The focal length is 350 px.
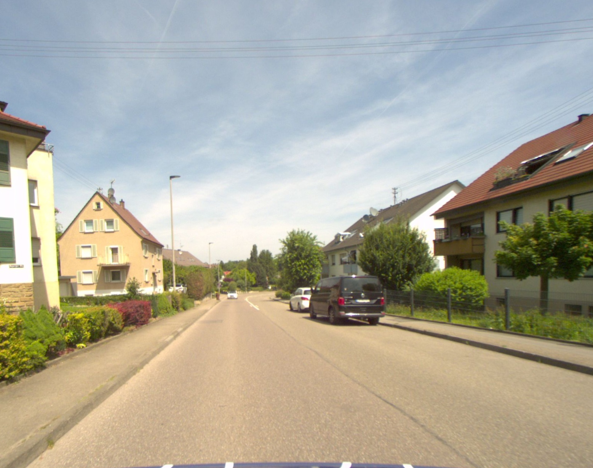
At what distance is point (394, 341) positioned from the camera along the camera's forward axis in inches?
420

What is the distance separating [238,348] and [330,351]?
2397mm

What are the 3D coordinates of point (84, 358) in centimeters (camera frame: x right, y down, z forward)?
(-459, 266, 650)

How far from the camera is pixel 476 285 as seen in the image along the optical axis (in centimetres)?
1915

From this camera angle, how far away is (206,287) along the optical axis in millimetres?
36902

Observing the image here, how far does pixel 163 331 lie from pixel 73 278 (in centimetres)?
2548

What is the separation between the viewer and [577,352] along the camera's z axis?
327 inches

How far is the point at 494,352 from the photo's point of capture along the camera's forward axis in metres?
8.46

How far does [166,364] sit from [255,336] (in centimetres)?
443

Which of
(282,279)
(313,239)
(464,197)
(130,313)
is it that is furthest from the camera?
(282,279)

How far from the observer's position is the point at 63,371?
542 centimetres

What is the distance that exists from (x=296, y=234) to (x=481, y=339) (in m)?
36.5

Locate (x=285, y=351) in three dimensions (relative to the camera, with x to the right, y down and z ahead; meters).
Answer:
(-0.31, 2.96, 8.49)

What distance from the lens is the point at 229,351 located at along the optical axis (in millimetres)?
8414

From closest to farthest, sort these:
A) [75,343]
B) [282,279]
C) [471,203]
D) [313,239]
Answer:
[75,343] → [471,203] → [313,239] → [282,279]

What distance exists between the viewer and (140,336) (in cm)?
1000

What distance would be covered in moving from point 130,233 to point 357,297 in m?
28.8

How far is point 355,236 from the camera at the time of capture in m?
44.5

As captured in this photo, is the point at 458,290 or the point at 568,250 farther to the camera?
the point at 458,290

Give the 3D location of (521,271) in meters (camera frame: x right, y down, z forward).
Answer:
(7.72, 1.46, 13.98)

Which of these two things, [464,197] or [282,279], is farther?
[282,279]

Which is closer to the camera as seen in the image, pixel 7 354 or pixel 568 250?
pixel 7 354

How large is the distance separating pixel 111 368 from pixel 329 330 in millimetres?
8532
